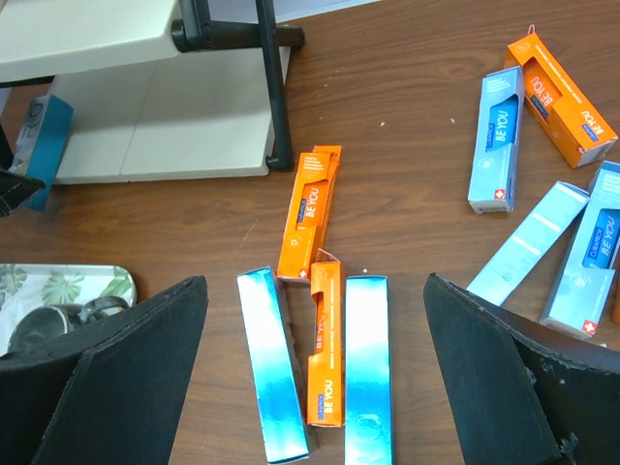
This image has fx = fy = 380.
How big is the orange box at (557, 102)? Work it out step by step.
Physical size ~ 16.1 cm
Endpoints: (513, 43), (599, 158)
Size in the image = sqrt((599 - 513)**2 + (158 - 43)**2) = 144 px
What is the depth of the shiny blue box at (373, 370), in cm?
34.5
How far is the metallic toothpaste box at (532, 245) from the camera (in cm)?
33.7
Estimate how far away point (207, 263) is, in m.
0.49
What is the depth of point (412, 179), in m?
0.45
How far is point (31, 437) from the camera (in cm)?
6.3
